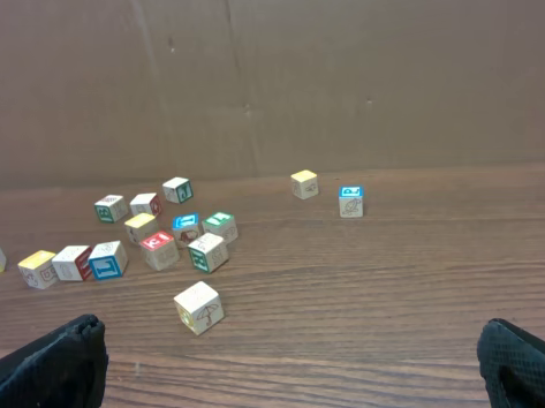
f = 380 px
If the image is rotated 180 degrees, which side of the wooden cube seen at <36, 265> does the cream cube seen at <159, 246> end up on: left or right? Left
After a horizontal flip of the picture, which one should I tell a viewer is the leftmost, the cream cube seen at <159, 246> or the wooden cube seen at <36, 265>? The cream cube
